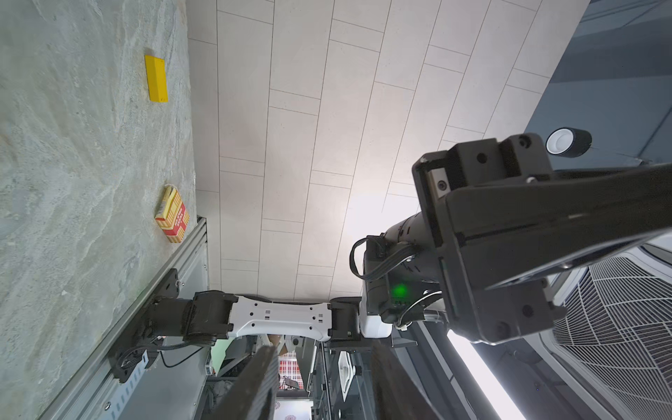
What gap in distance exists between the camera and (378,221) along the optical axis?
726 millimetres

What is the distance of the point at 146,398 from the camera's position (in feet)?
1.46

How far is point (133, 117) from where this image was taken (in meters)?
0.33

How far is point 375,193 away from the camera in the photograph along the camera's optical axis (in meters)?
0.69

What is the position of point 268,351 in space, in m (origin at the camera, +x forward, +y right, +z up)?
(0.086, -0.021, -0.045)

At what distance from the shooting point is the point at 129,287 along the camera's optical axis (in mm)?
363

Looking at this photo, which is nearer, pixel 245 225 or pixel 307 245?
pixel 245 225

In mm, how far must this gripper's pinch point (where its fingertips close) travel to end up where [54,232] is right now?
308

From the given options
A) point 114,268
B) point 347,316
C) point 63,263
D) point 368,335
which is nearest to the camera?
point 63,263

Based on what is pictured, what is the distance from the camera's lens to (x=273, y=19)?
49.9cm

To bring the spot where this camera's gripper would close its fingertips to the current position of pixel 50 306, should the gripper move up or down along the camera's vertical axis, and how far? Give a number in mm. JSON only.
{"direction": "down", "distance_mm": 31}

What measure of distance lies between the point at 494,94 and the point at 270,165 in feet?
2.00

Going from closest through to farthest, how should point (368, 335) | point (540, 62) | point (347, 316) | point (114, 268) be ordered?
1. point (114, 268)
2. point (368, 335)
3. point (347, 316)
4. point (540, 62)

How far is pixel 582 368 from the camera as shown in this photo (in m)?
1.25

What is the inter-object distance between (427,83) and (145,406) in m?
0.89

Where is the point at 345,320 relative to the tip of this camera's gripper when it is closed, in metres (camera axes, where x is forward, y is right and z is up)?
(0.378, 0.039, -0.138)

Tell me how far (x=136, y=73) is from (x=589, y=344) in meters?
2.08

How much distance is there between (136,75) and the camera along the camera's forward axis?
1.067ft

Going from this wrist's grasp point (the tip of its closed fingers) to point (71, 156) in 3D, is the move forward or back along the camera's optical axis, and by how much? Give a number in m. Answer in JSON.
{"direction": "forward", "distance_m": 0.148}

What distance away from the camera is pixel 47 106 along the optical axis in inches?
8.43

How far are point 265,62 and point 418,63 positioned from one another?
0.36m

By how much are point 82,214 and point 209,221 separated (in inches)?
16.25

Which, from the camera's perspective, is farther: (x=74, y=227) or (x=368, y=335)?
(x=368, y=335)

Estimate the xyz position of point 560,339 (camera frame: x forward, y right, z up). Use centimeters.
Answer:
(142.4, 142.8, -67.4)

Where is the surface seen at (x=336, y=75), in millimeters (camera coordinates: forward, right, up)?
(554, 24, 320)

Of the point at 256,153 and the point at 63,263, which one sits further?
the point at 256,153

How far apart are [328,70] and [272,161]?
0.802 feet
